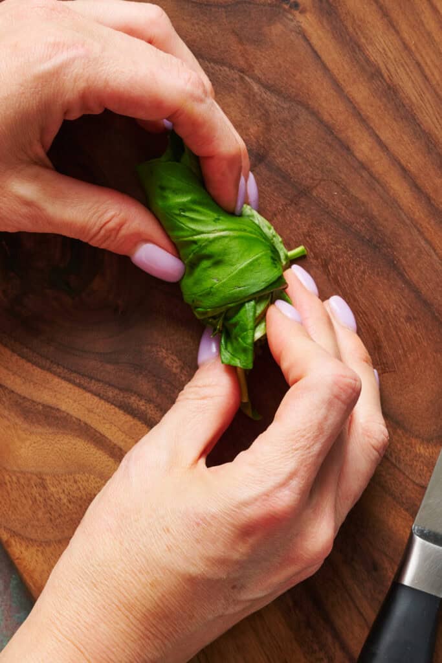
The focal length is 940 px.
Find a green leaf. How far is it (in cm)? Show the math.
Position in the image: (217, 253)
Opposite edges: (165, 152), (261, 337)
Span in pixels = sqrt((261 - 165)^2 + (337 - 152)^2) = 208 px
True span: about 7.2 cm
Distance from the camera = focal length * true span / span in pixels = 940 * 7.2 / 208 = 32.5 cm
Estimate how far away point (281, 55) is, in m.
0.35
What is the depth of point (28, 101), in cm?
30.4
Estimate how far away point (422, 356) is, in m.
0.35
